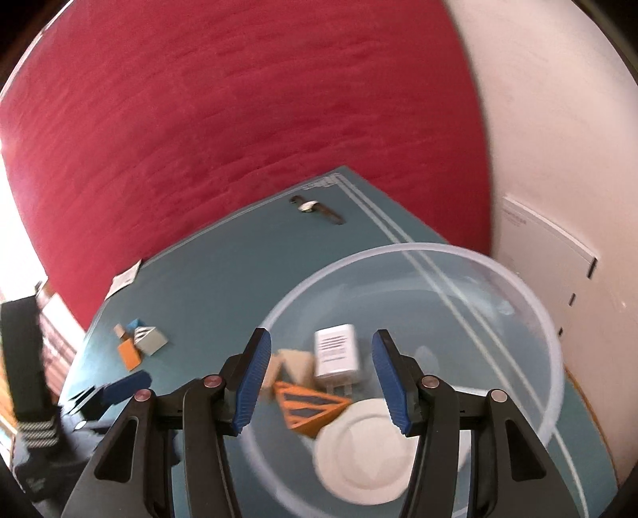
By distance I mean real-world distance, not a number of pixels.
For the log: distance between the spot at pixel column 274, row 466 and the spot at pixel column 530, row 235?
It comes to 84.4 cm.
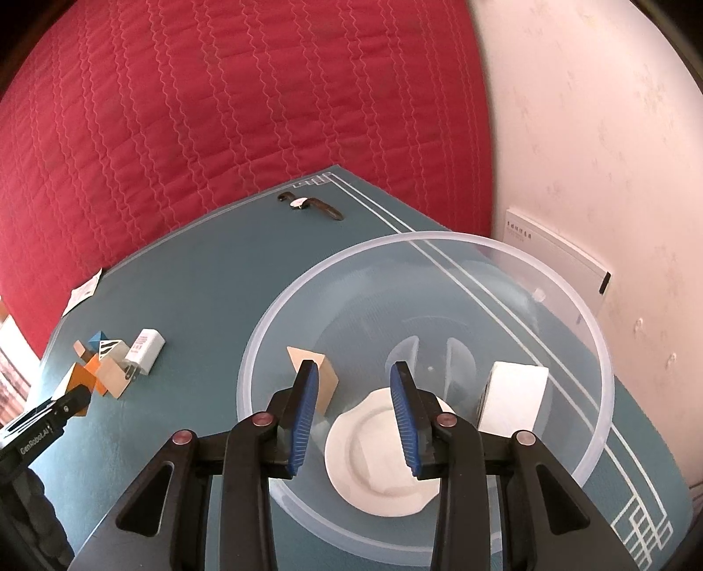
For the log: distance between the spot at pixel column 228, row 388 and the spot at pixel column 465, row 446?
It comes to 17.5 cm.
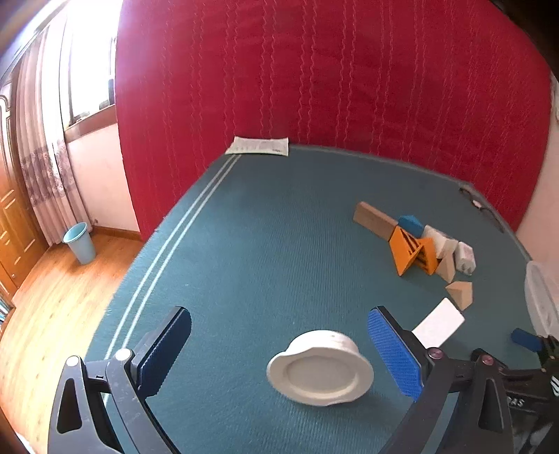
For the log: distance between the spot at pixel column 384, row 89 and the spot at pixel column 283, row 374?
It comes to 62.6 cm.
